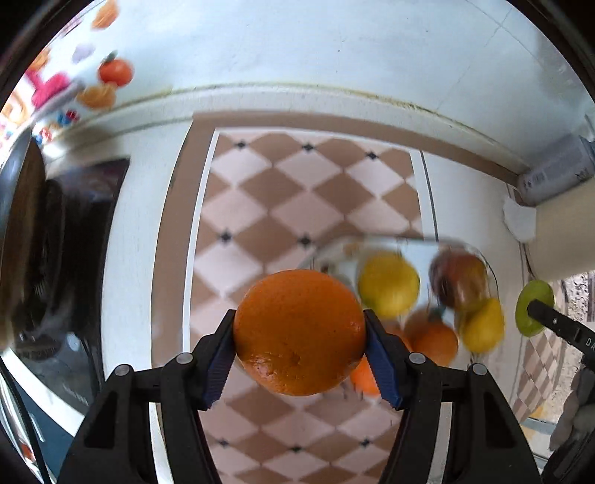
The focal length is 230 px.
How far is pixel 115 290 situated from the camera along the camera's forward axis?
21.0 cm

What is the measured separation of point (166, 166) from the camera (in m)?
0.25

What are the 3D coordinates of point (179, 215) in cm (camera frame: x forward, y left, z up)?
(23.5, 13.8, 4.3)

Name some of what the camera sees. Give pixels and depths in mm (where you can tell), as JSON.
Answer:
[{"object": "apple", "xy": [461, 279], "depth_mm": 180}, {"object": "wire fruit basket", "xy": [375, 244]}, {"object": "white tiled wall", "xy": [334, 48]}]

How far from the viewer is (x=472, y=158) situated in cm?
29.5

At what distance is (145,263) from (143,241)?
28 mm

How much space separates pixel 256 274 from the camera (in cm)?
22.9

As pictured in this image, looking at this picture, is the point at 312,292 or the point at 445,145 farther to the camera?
the point at 445,145

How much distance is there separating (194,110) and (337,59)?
0.20 meters

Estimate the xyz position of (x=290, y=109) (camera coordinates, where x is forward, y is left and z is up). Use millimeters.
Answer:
(266, 11, 195)

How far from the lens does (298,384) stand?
8.3cm

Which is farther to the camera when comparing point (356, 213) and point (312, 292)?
point (356, 213)

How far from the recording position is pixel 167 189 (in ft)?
0.79

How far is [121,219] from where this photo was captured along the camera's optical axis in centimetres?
22.9

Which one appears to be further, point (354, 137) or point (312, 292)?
point (354, 137)

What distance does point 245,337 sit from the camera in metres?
0.09

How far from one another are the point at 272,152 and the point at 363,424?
344 millimetres

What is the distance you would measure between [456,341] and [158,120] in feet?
1.56
